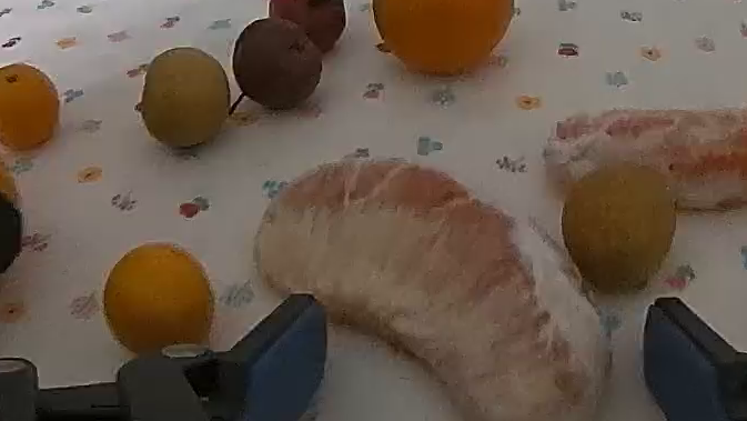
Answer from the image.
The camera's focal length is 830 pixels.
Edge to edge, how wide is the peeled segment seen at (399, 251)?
approximately 3.4 centimeters
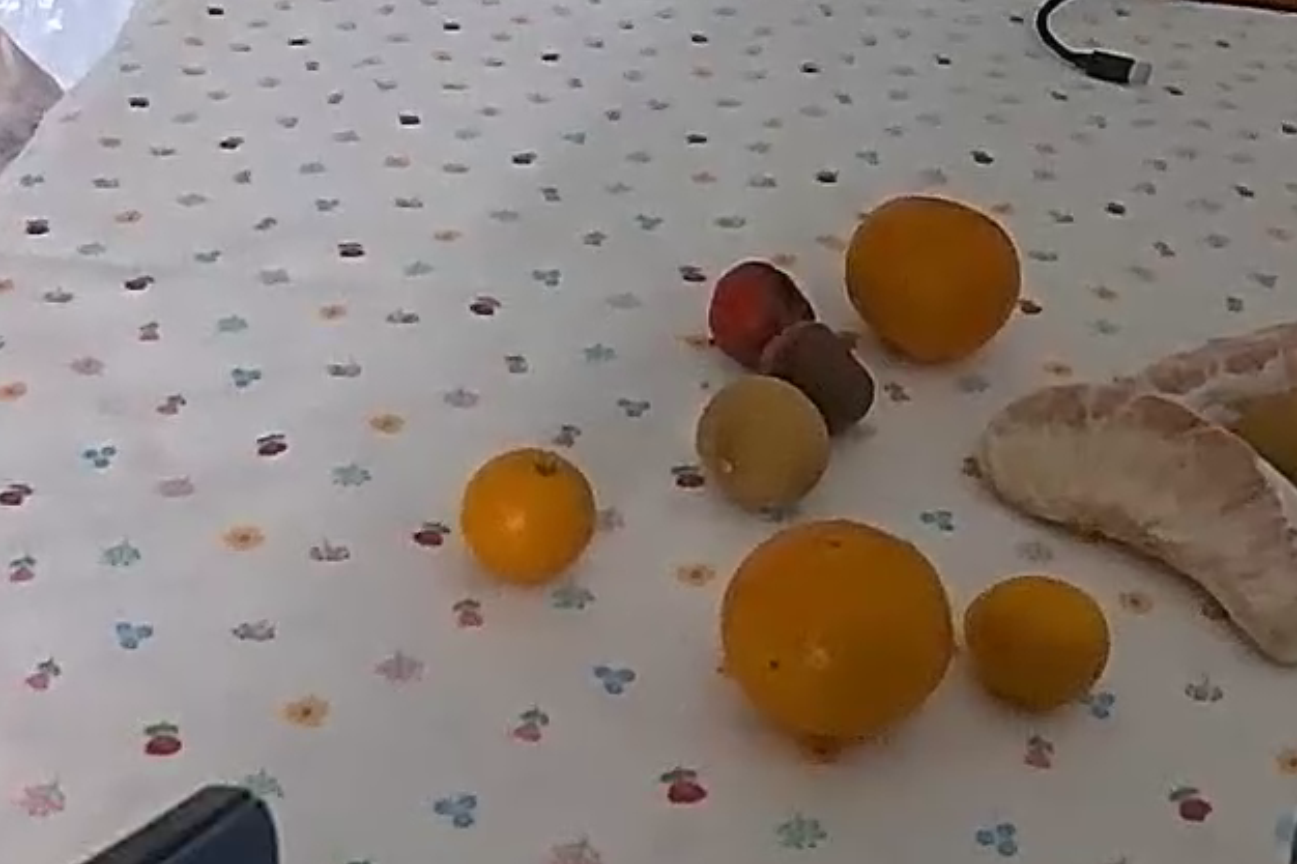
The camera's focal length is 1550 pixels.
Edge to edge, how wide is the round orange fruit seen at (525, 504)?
approximately 2.5 centimeters
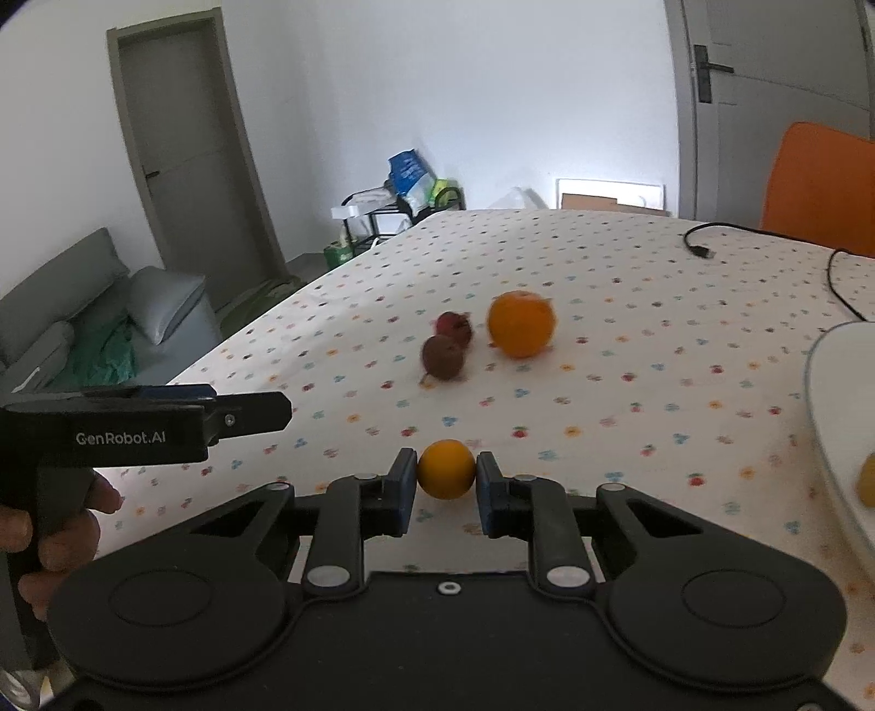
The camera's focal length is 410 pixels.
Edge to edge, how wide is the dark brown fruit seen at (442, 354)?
approximately 2.4 centimeters
